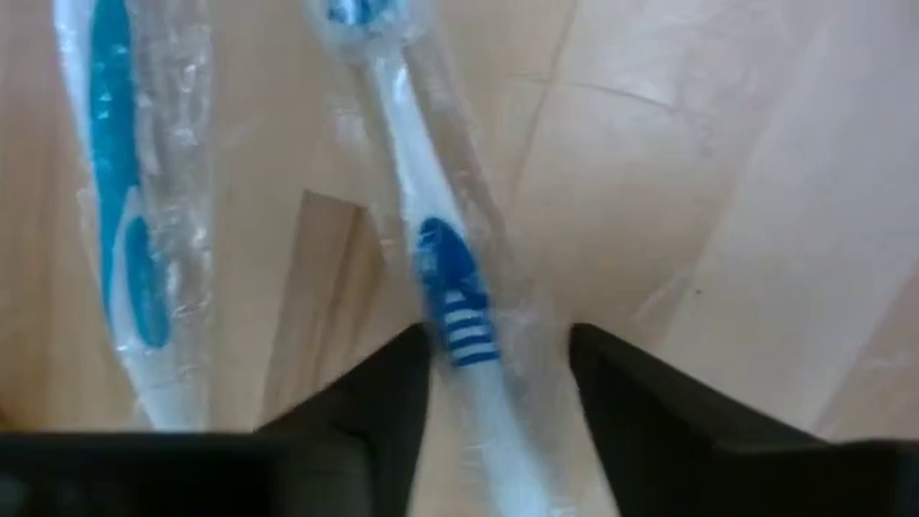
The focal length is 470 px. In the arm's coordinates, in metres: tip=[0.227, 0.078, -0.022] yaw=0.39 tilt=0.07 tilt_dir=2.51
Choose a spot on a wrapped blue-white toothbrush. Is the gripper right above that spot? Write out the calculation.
Wrapped blue-white toothbrush: at (437, 273)
Spot straight below the gripper: (507, 341)
Offset right in the picture ≈ -0.015 m
Offset up in the picture ≈ 0.019 m
Picture right, in the arm's axes = (cos(yaw), sin(yaw)) = (cos(0.39), sin(0.39)) = (0.925, 0.380)
Picture up, in the arm's axes = (-sin(yaw), cos(yaw)) = (-0.380, 0.925)
Move = offset right × picture right + offset up × picture up = -0.015 × (0.925, 0.380) + 0.019 × (-0.380, 0.925) = (-0.021, 0.012) m
New position = tip + move = (0.227, 0.078) + (-0.021, 0.012) = (0.206, 0.090) m
Distance to move = √((-0.021)² + 0.012²) = 0.024 m
Lined up (within 0.02 m)? 0.024 ≥ 0.02, so no
